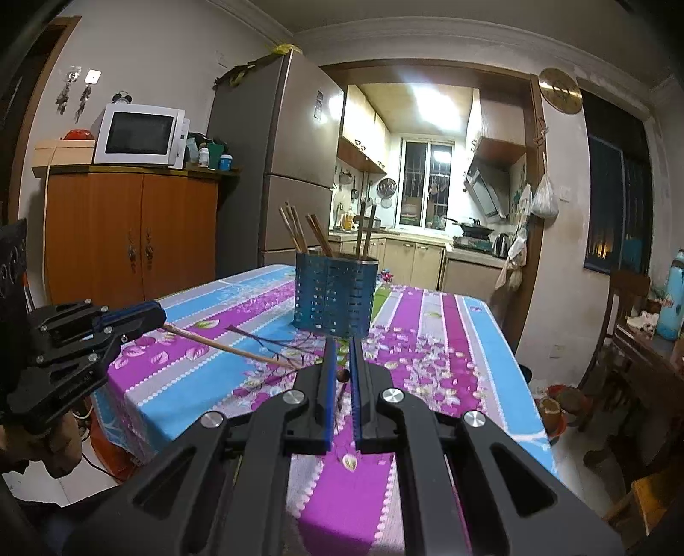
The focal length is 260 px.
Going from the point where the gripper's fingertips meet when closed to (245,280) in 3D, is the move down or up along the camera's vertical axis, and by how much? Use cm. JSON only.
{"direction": "up", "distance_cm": 4.3}

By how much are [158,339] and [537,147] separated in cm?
191.3

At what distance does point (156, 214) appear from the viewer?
80.6cm

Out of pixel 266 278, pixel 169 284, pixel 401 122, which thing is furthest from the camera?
pixel 401 122

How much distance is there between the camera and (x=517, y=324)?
1.398 meters

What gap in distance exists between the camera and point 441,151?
330.1cm

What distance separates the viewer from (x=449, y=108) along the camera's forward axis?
7.346 feet

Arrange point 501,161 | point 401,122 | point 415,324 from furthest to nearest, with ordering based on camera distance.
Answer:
point 401,122 → point 501,161 → point 415,324

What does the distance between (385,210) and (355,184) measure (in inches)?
23.55

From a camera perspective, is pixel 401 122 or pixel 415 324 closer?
pixel 415 324

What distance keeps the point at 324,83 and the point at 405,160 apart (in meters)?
2.657

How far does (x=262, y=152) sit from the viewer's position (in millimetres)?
1052

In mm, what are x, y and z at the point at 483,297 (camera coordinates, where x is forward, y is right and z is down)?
(1661, 989, 106)

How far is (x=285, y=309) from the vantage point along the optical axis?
0.564m

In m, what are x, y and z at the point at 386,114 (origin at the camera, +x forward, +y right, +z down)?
(2.755, 0.541, -2.099)

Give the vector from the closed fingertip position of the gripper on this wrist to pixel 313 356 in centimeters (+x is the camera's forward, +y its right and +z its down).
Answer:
(25.8, -4.7, 7.5)

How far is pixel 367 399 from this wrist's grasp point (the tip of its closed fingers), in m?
0.053

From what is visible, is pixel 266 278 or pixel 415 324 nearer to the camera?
pixel 415 324

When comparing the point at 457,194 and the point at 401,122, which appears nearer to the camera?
the point at 401,122

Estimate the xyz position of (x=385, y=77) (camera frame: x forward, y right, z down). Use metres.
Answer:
(1.489, 0.313, -1.527)

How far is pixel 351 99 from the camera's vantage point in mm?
2020

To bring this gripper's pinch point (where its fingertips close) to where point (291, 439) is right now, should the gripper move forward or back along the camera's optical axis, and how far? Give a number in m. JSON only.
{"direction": "back", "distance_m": 0.067}

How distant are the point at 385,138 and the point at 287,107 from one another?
2.570 m

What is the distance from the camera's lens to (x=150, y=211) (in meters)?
0.781

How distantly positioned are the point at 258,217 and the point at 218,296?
0.621 m

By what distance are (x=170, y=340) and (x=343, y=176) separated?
10.013 feet

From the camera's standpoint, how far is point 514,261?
1360 mm
